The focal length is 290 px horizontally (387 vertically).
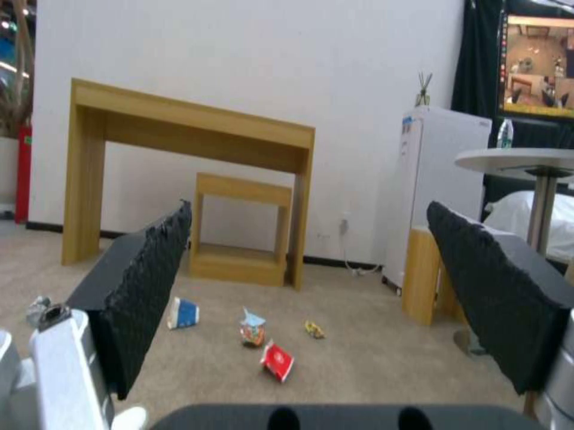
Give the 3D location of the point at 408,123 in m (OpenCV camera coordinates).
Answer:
(0.866, -0.494, 2.052)

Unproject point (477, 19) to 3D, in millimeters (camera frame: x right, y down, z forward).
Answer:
(1688, -1304, 2526)

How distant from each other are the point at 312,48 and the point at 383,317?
1613mm

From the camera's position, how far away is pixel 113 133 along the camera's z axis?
1.813 meters

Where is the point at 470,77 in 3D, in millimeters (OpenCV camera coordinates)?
(1632, -920, 2542)

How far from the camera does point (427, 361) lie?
124.0cm

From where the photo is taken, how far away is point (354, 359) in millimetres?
1153

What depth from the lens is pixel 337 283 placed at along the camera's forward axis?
2048 mm

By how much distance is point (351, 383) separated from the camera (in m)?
1.010

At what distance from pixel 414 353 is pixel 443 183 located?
1036mm

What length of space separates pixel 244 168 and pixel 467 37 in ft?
7.017

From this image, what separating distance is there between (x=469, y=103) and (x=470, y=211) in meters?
1.005

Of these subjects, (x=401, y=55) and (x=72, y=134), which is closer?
(x=72, y=134)

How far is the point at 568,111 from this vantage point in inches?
42.03

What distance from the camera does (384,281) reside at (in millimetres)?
2228

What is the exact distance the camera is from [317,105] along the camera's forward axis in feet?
7.651

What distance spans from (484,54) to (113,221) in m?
3.285

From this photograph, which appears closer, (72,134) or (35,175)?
(72,134)

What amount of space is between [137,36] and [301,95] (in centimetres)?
123.0

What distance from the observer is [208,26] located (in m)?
2.129
